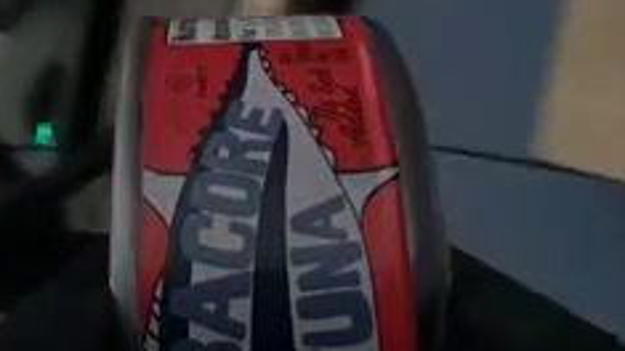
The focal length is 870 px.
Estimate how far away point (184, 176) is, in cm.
8.4
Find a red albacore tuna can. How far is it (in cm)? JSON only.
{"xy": [277, 245], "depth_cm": 8.0}
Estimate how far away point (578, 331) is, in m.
0.076
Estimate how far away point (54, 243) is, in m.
0.672
